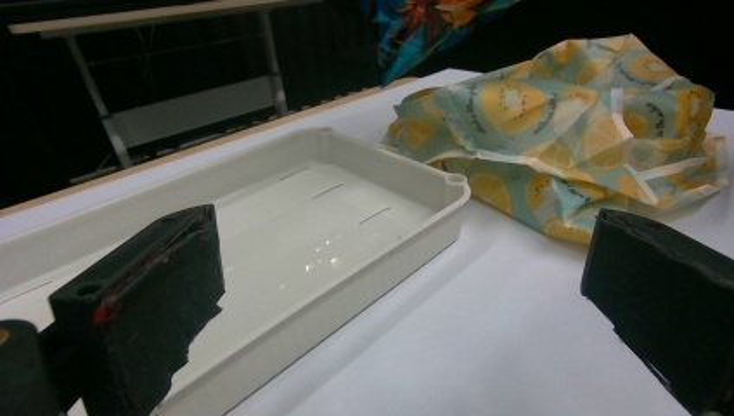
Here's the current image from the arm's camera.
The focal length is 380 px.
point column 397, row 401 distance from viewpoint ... 18.3 cm
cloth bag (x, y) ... column 563, row 148
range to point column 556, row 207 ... 26.3 cm
